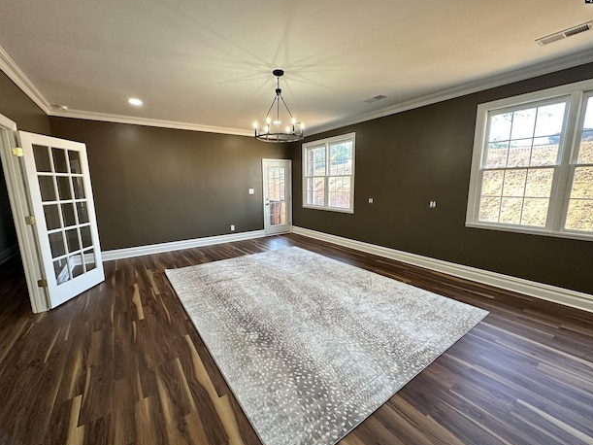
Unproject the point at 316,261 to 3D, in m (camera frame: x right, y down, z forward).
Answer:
(0.38, 0.74, 4.60)

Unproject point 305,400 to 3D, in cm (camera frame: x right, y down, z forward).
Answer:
(6, 122, 167)

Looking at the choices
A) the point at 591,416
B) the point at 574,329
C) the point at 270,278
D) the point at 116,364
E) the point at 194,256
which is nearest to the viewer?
the point at 591,416

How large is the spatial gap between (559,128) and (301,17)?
3249 millimetres

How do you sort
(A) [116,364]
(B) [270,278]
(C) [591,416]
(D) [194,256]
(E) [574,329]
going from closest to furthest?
(C) [591,416], (A) [116,364], (E) [574,329], (B) [270,278], (D) [194,256]

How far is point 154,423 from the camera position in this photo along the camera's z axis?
4.97ft

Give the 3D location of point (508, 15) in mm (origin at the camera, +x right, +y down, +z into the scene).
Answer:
(1701, -1666, 2036)

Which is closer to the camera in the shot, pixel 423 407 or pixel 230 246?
pixel 423 407

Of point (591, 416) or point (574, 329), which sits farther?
point (574, 329)

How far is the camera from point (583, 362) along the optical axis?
205cm

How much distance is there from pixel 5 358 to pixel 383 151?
560 cm

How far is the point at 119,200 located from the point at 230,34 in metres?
4.18

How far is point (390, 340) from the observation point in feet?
7.60

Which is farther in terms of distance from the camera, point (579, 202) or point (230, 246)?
point (230, 246)

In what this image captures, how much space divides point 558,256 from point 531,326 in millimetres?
1111

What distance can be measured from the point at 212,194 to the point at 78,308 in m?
3.49

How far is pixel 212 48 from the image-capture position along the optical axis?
2.43 meters

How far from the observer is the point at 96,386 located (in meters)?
1.81

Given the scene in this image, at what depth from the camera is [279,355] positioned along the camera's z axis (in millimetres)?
2120

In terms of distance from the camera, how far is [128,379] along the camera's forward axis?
6.13 feet

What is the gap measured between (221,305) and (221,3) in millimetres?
2875

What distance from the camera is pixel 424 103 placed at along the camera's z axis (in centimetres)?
409

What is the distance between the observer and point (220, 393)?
5.74 ft
